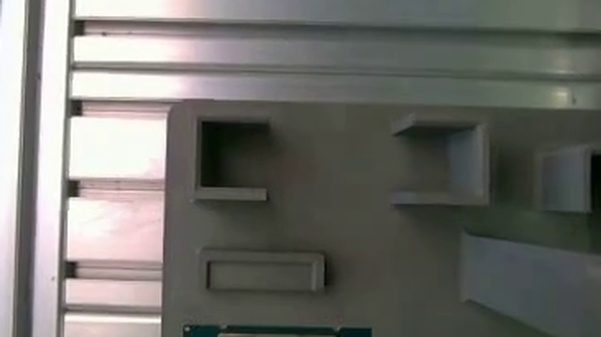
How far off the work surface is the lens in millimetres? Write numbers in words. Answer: Three hundred twenty-one millimetres
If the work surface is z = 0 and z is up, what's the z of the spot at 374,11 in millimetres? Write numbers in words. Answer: Zero millimetres
